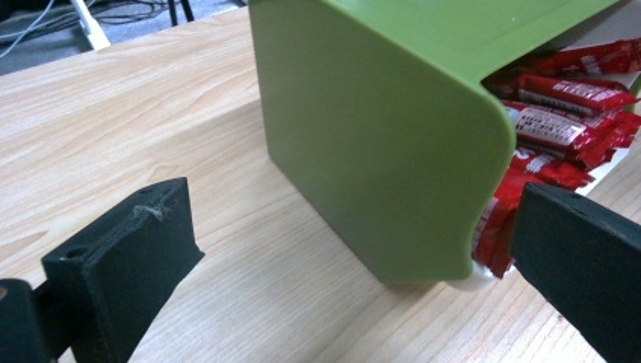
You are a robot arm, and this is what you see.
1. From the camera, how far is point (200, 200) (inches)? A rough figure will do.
8 inches
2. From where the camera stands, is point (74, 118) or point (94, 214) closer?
Point (94, 214)
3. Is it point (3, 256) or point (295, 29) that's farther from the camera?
Point (3, 256)
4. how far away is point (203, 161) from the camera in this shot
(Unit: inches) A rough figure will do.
9 inches
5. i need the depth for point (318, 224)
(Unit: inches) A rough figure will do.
8 inches
